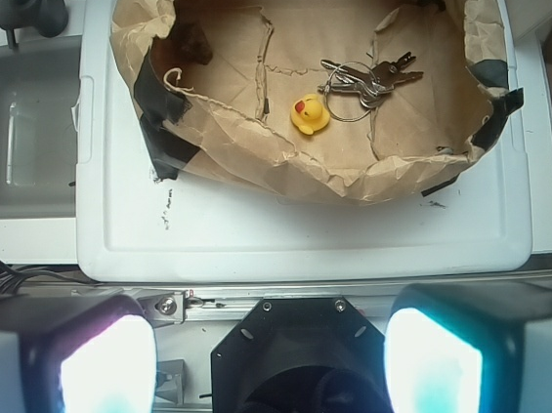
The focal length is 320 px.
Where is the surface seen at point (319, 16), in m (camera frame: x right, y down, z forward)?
(0.042, -0.181, 0.299)

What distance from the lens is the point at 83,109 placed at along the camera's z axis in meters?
0.288

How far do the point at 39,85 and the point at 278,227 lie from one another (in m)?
0.280

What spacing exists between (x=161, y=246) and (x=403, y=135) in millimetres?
241

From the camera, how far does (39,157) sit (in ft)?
0.969

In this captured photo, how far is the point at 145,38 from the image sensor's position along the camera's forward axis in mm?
169

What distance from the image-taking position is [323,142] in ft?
0.962

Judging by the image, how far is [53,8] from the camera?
27.9 centimetres

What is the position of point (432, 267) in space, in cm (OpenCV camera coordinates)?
(13.9, 5.4, 29.0)

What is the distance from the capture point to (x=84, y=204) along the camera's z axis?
28.4 cm

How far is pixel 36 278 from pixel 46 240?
0.038 meters

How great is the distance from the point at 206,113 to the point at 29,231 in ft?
0.799

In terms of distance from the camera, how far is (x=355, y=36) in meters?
0.299

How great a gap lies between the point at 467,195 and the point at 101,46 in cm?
37.3

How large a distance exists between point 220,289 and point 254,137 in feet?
0.530

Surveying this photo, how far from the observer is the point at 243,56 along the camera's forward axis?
0.967ft

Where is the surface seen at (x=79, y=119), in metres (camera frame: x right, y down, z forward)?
(-0.186, -0.082, 0.288)

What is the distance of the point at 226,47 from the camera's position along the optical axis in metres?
0.294
